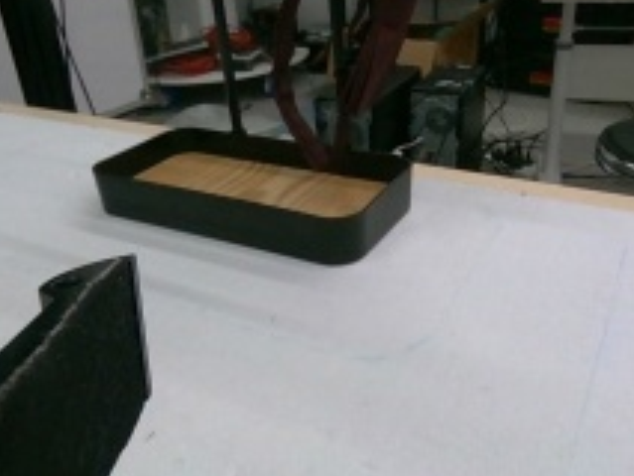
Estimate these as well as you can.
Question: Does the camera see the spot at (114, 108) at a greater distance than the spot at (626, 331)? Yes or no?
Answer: yes

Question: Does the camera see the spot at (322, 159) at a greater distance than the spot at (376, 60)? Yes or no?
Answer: yes

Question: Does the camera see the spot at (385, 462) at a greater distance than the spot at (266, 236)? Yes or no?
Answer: no

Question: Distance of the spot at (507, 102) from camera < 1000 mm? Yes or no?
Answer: no

